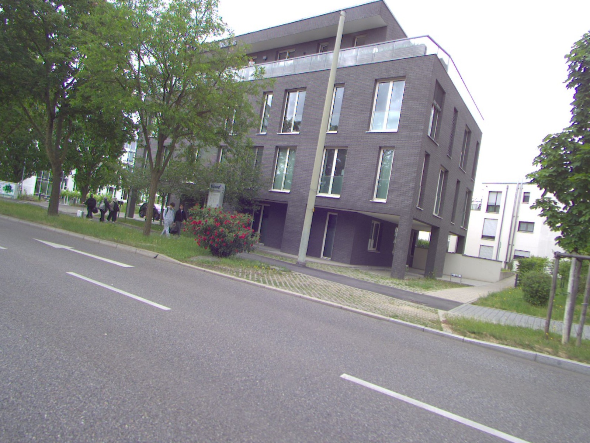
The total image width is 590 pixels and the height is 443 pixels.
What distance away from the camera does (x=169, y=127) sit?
47.8 ft

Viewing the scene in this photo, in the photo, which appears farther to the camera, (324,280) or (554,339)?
(324,280)

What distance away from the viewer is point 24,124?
23056 millimetres

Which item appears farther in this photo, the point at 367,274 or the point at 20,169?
the point at 20,169

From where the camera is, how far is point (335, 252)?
825 inches

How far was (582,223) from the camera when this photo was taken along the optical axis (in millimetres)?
6750

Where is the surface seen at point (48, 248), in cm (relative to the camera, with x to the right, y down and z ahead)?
(-656, 70, 1006)

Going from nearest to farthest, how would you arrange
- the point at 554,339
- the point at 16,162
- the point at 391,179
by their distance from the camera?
1. the point at 554,339
2. the point at 391,179
3. the point at 16,162

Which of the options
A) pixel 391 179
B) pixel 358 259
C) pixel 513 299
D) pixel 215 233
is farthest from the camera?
pixel 358 259

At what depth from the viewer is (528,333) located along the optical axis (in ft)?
22.9

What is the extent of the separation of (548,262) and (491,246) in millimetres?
7779

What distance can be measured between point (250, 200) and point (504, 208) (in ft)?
94.9

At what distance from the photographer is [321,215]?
2187 centimetres

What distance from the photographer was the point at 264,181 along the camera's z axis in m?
19.8

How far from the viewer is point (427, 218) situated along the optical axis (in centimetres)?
1896

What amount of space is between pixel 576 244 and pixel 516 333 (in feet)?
6.57

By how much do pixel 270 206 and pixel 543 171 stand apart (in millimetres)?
18489

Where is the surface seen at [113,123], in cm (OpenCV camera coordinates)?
(-749, -389, 1558)

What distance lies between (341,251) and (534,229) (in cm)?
2512

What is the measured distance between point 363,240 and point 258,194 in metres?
7.13

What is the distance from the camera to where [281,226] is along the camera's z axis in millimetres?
23634

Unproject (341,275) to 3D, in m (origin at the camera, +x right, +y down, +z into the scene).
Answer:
(1.75, 1.97, 13.54)

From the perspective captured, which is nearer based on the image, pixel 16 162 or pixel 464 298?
pixel 464 298
